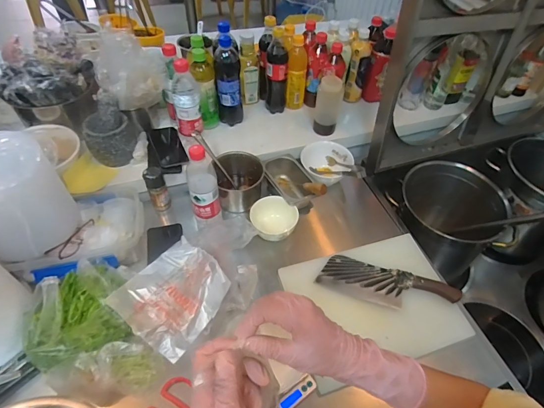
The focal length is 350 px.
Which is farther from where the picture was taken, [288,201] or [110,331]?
[288,201]

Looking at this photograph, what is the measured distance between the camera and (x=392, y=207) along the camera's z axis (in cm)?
101.2

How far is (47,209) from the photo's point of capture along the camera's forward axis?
2.321 feet

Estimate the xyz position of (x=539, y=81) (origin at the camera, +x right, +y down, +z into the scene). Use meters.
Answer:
(0.980, -0.450, 1.214)

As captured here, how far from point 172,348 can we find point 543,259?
1.291 m

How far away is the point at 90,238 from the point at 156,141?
14.90 inches

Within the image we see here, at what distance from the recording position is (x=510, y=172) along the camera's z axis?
1.086 meters

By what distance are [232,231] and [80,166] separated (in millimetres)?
429

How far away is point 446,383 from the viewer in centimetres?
39.7

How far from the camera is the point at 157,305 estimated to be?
2.243 feet

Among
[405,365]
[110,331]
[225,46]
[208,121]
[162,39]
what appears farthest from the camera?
[162,39]

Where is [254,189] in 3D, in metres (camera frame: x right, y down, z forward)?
(-0.041, -0.036, 0.905)

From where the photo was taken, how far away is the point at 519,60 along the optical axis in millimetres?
1153

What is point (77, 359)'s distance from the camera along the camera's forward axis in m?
0.618

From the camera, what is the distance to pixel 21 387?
2.119 ft

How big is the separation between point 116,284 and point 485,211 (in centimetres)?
102.0

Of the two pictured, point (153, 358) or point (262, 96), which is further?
point (262, 96)

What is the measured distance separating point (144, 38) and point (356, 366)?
4.033 ft

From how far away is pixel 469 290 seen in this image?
1334 mm

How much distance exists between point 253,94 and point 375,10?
1.519m

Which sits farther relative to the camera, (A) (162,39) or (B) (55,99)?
(A) (162,39)

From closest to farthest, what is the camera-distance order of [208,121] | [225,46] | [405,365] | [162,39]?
[405,365] → [225,46] → [208,121] → [162,39]

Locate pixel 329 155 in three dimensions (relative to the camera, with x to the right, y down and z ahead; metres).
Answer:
(0.168, -0.140, 1.004)
